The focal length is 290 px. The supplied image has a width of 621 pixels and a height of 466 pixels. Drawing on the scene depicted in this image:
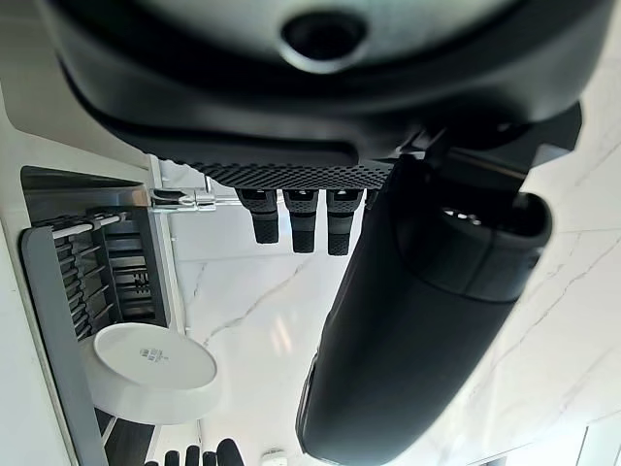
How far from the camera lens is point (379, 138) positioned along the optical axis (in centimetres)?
6.3

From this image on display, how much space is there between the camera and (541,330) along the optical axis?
824 millimetres

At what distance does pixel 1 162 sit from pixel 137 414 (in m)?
0.251

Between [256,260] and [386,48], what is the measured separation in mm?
688

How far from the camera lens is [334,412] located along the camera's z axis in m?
0.086

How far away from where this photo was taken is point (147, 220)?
1.566 feet

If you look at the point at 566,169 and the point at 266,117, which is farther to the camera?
the point at 566,169

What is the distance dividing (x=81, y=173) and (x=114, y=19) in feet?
0.870

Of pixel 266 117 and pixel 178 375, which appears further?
pixel 178 375

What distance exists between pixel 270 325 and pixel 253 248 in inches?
8.34

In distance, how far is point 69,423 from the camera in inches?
7.69

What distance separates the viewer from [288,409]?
0.844 meters

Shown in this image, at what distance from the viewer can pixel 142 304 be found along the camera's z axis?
494 mm

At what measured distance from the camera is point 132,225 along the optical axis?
47.2cm

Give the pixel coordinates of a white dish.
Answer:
[150, 372]

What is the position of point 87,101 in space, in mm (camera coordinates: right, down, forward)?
(-47, -29, 58)

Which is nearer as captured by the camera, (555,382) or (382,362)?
(382,362)

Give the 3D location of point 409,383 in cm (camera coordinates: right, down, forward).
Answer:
(2.3, 3.6, 7.9)
